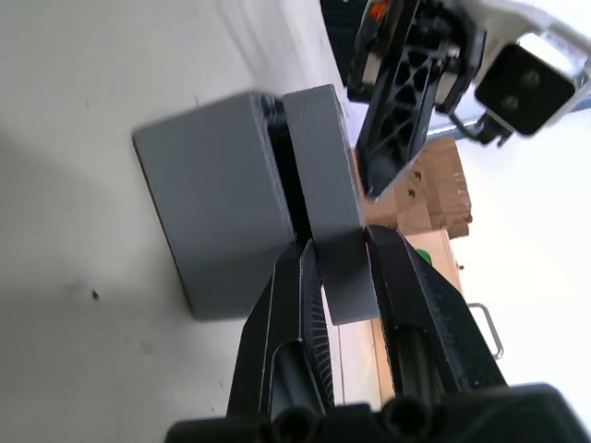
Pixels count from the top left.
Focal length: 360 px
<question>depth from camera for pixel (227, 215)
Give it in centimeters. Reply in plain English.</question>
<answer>Looking through the camera, pixel (227, 215) is about 11.3 centimeters away.</answer>
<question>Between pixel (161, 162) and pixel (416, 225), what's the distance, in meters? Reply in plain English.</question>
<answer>The real-world distance between pixel (161, 162) and pixel (416, 225) is approximately 0.597 meters.</answer>
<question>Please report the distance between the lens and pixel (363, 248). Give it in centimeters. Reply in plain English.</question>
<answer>The z-distance from the camera to pixel (363, 248) is 10.3 centimeters.</answer>
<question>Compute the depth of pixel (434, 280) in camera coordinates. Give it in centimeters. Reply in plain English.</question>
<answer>The camera sees pixel (434, 280) at a depth of 7.1 centimeters.</answer>
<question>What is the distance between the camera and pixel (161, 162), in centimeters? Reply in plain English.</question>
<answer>In camera coordinates, pixel (161, 162) has a depth of 11.2 centimeters.</answer>
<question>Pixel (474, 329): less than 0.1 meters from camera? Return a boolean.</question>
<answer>true</answer>
